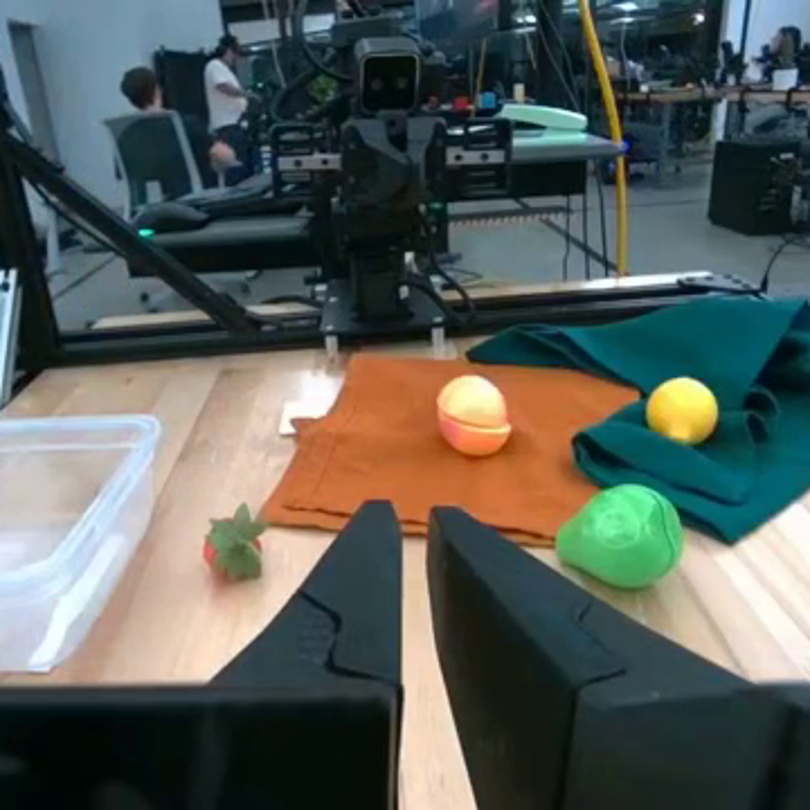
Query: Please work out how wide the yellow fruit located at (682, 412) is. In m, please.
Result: 0.041 m
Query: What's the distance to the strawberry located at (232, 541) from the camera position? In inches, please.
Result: 15.5 in
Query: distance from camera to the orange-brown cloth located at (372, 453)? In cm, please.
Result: 51.0 cm
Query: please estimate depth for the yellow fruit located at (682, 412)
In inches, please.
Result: 18.8 in
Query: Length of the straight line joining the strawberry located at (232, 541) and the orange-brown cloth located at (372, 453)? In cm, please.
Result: 14.7 cm
